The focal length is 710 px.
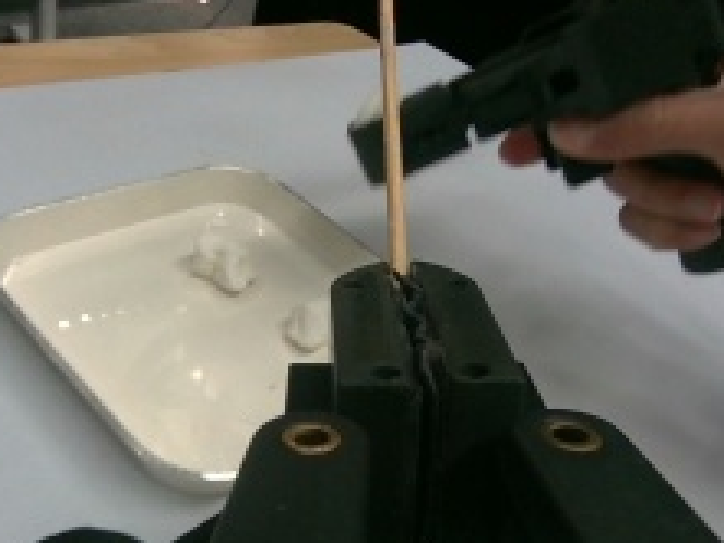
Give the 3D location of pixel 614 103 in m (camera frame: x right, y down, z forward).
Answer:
(0.079, -0.053, 0.230)

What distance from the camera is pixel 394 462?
0.079 metres

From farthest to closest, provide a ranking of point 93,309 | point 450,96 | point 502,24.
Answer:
point 502,24 → point 93,309 → point 450,96

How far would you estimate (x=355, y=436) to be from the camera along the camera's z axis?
0.072 metres

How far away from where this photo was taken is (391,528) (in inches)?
3.15

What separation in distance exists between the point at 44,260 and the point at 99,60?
0.257 metres

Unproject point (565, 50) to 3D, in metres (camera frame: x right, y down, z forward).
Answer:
(0.062, -0.067, 0.223)

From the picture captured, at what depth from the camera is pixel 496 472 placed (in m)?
0.078

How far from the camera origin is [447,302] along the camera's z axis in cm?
9.6

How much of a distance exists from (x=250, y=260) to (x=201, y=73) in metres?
0.208

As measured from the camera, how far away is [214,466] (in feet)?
0.764

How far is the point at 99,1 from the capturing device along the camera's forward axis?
211.7 centimetres

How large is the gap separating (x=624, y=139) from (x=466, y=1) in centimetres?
96.6

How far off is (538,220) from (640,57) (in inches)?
8.83

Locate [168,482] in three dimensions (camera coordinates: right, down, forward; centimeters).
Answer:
(-6.0, 6.6, 21.5)

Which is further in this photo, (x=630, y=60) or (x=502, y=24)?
(x=502, y=24)

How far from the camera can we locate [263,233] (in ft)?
1.137

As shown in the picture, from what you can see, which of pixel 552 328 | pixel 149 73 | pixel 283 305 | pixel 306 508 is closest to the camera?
pixel 306 508

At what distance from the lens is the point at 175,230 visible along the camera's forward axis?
32.8 centimetres

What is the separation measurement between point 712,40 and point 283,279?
18.8 cm

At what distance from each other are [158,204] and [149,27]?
193.4 cm

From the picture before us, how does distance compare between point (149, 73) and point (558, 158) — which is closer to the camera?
point (558, 158)

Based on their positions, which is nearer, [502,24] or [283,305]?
[283,305]
